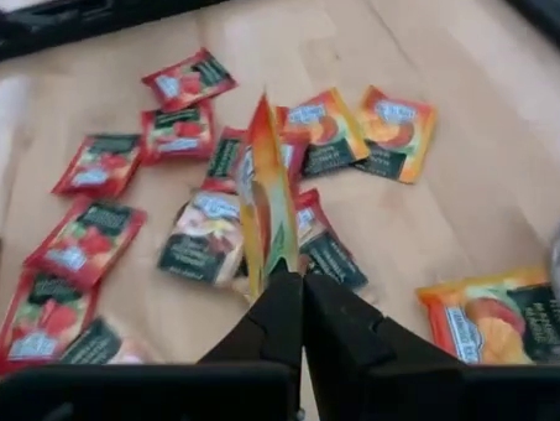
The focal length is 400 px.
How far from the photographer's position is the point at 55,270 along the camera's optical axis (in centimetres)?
27.3

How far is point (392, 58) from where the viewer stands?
375 millimetres

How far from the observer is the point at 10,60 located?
441 millimetres

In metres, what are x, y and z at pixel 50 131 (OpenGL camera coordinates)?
(-0.219, 0.075, -0.369)

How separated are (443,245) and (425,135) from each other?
9.4cm

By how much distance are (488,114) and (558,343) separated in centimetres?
18.2

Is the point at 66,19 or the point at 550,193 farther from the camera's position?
the point at 66,19

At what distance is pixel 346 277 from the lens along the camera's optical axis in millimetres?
257

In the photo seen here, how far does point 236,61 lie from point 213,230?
0.661 ft

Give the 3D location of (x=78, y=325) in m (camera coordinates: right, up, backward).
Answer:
(-0.134, -0.076, -0.257)

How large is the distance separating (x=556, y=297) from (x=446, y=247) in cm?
6.5

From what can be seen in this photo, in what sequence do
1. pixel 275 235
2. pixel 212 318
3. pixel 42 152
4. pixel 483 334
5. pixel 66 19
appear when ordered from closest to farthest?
pixel 275 235, pixel 483 334, pixel 212 318, pixel 42 152, pixel 66 19

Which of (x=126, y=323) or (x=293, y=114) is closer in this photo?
(x=126, y=323)

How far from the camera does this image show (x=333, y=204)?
0.297 metres

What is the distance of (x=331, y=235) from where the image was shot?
0.267 meters

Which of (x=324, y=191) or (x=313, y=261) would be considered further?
(x=324, y=191)

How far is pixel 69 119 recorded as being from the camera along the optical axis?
0.376 metres

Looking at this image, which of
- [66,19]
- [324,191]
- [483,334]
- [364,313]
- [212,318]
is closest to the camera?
[364,313]

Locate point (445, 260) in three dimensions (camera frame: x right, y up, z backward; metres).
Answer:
(0.108, -0.033, -0.265)

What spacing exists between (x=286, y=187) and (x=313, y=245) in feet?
0.460

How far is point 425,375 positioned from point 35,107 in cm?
45.4

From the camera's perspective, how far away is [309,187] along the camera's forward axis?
0.308m

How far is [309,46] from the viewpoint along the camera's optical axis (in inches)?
15.64
